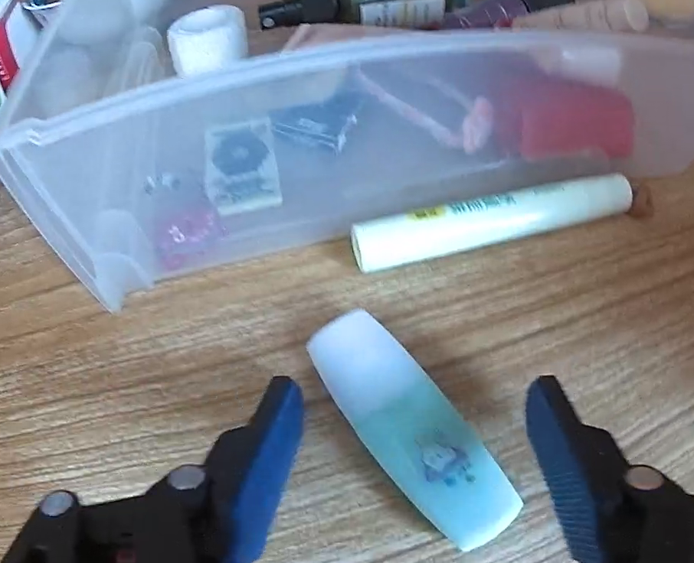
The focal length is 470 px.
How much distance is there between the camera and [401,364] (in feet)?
0.406

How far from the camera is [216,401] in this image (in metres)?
0.134

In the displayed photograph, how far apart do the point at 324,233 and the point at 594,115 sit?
0.324ft

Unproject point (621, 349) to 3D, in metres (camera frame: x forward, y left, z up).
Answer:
(0.136, -0.090, -0.024)

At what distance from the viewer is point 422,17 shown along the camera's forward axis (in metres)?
0.205

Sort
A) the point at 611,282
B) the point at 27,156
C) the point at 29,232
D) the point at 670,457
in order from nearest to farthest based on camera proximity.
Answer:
the point at 27,156, the point at 670,457, the point at 611,282, the point at 29,232

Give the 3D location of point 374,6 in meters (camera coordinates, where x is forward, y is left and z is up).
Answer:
(0.196, -0.009, 0.130)

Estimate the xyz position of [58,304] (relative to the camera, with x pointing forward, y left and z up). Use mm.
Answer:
(154, 109, -9)

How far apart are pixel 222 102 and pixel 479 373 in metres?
0.103

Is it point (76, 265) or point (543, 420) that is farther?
point (76, 265)

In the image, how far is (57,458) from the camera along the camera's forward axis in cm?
12.3

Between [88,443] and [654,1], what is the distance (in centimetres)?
29.6

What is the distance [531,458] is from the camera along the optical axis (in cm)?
12.1

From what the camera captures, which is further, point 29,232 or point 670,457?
point 29,232

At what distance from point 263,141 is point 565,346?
10.9 centimetres

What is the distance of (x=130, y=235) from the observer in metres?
0.128

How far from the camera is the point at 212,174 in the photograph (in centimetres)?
11.7

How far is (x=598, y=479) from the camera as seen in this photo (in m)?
0.069

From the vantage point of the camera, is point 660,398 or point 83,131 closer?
point 83,131

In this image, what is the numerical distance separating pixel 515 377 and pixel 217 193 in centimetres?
10.2

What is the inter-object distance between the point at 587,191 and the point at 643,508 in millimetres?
124

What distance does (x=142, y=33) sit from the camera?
0.685 feet

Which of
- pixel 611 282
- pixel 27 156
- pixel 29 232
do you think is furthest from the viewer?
pixel 29 232
